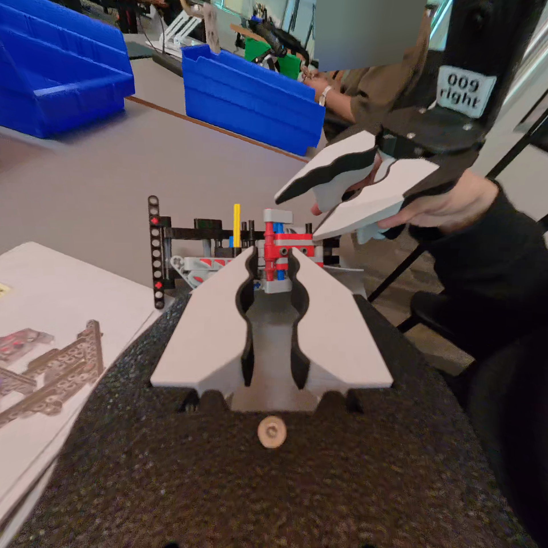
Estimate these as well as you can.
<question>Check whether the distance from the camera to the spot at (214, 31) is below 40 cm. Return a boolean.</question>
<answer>false</answer>
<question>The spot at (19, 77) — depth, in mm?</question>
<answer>Looks like 235 mm.</answer>
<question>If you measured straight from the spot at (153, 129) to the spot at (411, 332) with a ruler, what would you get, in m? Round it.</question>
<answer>roughly 1.53 m</answer>
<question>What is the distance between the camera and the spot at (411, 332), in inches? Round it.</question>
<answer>Maybe 54 in.</answer>
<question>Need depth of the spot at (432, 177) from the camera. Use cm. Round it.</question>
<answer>It's roughly 16 cm from the lens.</answer>
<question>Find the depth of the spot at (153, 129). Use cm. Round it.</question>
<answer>The spot at (153, 129) sits about 39 cm away.</answer>
